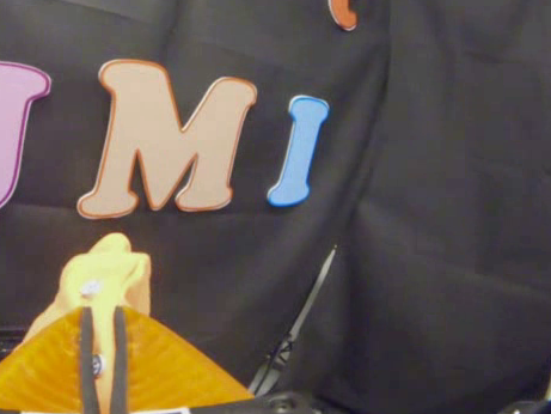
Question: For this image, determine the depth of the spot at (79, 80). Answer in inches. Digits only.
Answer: 19.3

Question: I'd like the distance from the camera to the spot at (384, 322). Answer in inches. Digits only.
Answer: 45.8

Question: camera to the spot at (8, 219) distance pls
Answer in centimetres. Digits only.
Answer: 50.3

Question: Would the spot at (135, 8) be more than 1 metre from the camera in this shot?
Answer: No.

